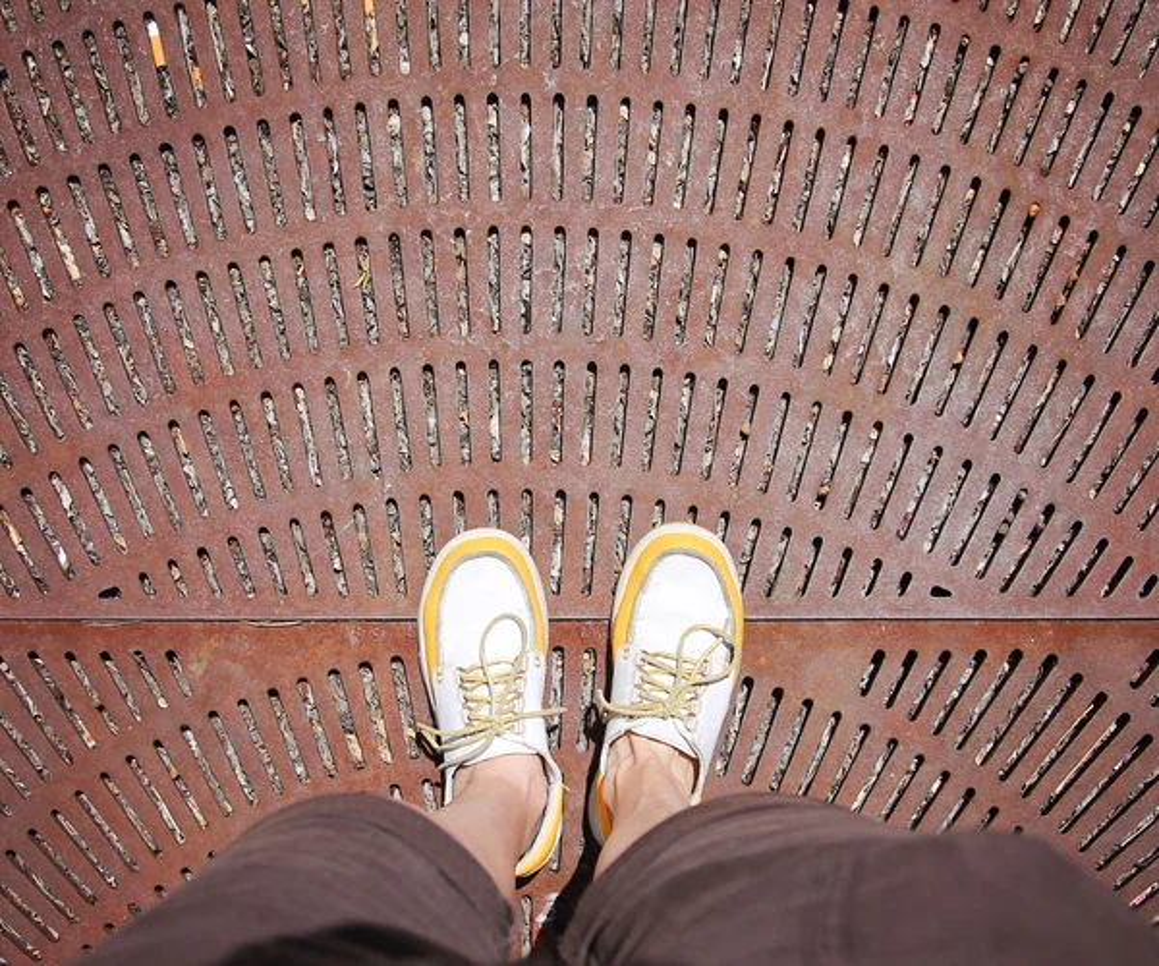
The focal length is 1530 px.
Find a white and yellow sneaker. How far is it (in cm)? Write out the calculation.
Position in the image: (489, 665)
Edge pixels: (466, 534), (524, 874)
Size in pixels = sqrt((524 - 466)**2 + (874 - 534)**2) = 345 px
Real size ~ 27.0 cm
Distance from the camera = focal length * real size / size in pixels = 1530 * 27.0 / 345 = 119.7 cm
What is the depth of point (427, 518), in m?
1.175
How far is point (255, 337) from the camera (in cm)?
115.0
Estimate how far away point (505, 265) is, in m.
1.145
